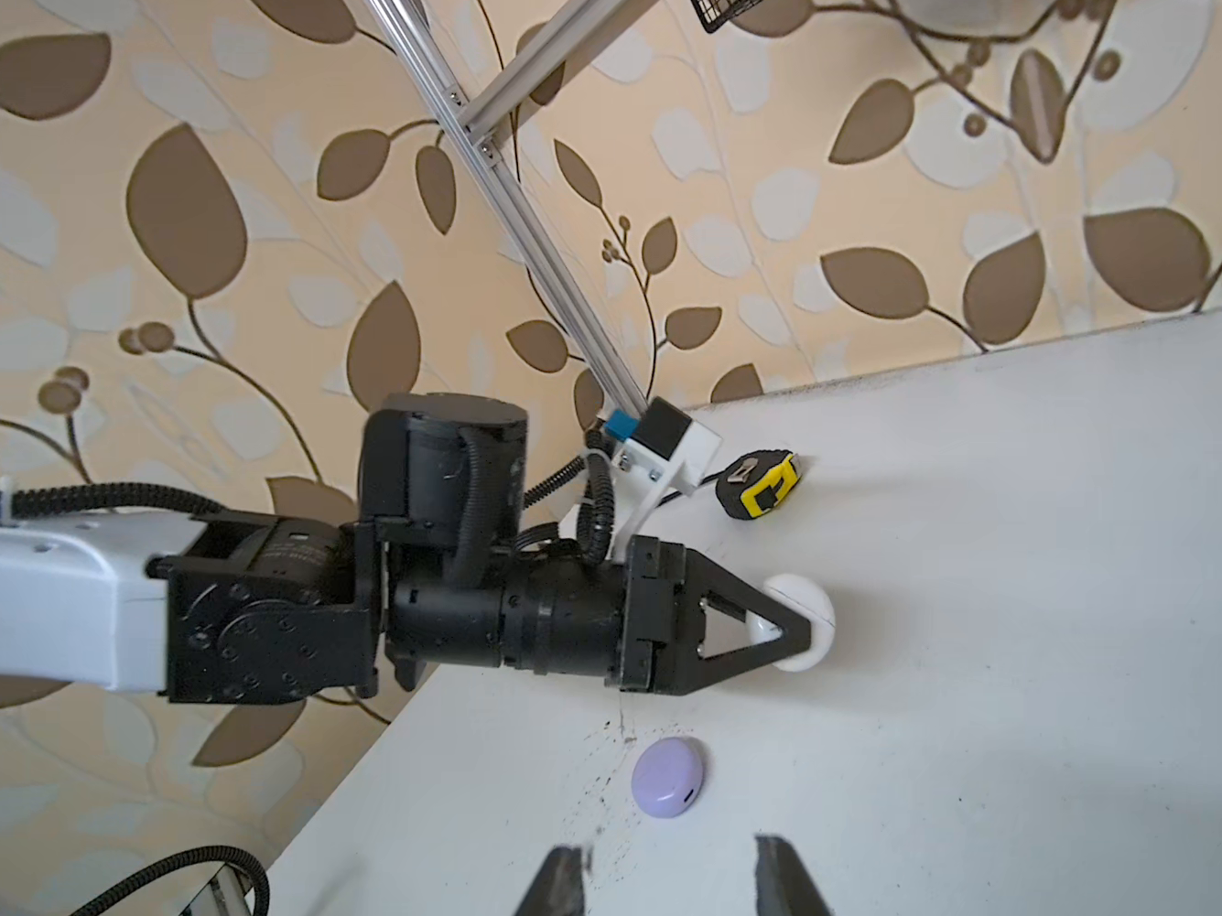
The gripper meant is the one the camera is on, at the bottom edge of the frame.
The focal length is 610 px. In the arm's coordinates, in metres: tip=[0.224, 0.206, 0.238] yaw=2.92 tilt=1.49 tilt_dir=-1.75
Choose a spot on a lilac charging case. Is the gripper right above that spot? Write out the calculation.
Lilac charging case: pixel (667, 769)
Going straight down, the gripper lands: below the image
Error right in the image ≈ -0.123 m
Error up in the image ≈ 0.212 m
Image right, in the arm's axes = (cos(yaw), sin(yaw)) = (cos(2.92), sin(2.92)) = (-0.976, 0.220)
Image up, in the arm's axes = (-sin(yaw), cos(yaw)) = (-0.220, -0.976)
Move = error right × image right + error up × image up = -0.123 × (-0.976, 0.220) + 0.212 × (-0.220, -0.976) = (0.073, -0.234) m
Goal = tip + move = (0.224, 0.206) + (0.073, -0.234) = (0.297, -0.028) m
Length of the move = √(0.073² + (-0.234)²) = 0.245 m
Lined up (within 0.02 m)? 0.245 ≥ 0.02, so no
